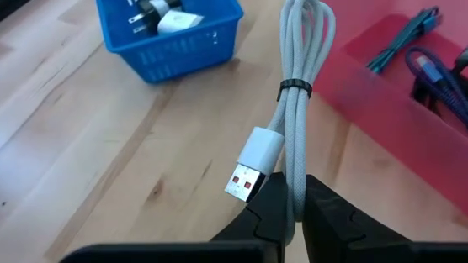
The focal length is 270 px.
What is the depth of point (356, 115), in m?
0.230
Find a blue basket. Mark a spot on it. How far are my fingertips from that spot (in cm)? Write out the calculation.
Where the fingertips would meet: at (293, 186), depth ≈ 11.0 cm
Blue basket: at (163, 56), depth ≈ 23.3 cm
Ahead = object depth − fingertip depth = 23.3 − 11.0 = 12.3 cm
Right of the fingertips ≈ -10.0 cm
Down from the fingertips ≈ -8.9 cm
Total distance = √(ahead² + right² + down²) = √(12.3² + (-10.0)² + (-8.9)²) = 18.2 cm
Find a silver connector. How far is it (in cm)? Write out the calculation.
Position in the image: (246, 181)
Edge pixels: (237, 197), (252, 169)
Size in the image = √((252 − 237)² + (197 − 169)²) = 32 px
Actual size ≈ 1.2 cm
Distance from the camera = focal length × actual size ÷ size in the image = 270 × 1.2 ÷ 32 = 10.1 cm
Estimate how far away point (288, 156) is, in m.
0.099
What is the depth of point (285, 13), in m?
0.123
